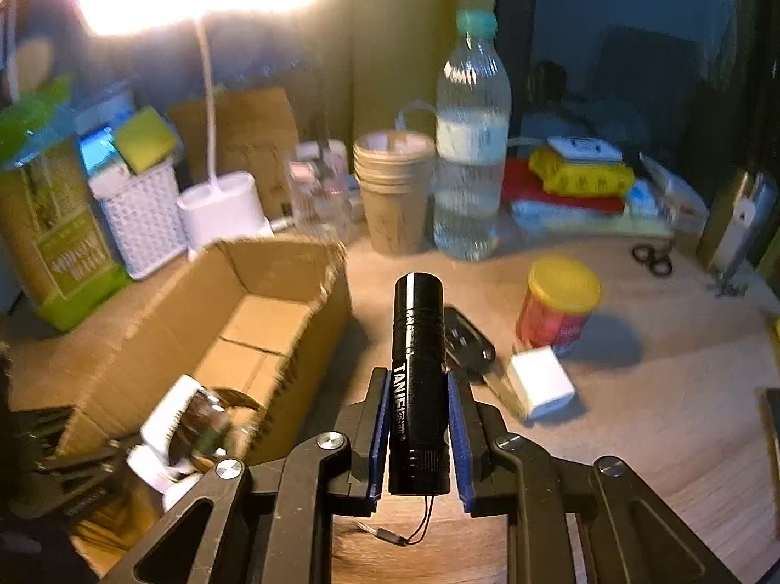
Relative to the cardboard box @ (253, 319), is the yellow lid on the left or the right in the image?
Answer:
right
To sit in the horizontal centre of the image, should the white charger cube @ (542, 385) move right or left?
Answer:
left
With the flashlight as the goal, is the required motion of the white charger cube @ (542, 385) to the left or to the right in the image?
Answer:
left
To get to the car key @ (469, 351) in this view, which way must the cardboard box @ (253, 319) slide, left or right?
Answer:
right
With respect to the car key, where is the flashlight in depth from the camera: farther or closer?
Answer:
closer
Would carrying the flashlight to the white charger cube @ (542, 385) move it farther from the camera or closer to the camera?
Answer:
farther
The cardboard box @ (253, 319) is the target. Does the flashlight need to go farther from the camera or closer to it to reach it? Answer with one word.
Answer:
farther
